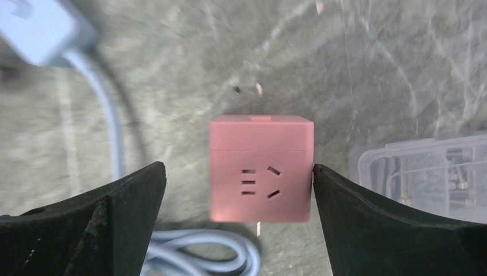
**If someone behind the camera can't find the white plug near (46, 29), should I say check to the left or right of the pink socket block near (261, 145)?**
left

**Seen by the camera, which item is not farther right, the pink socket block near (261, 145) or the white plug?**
the white plug

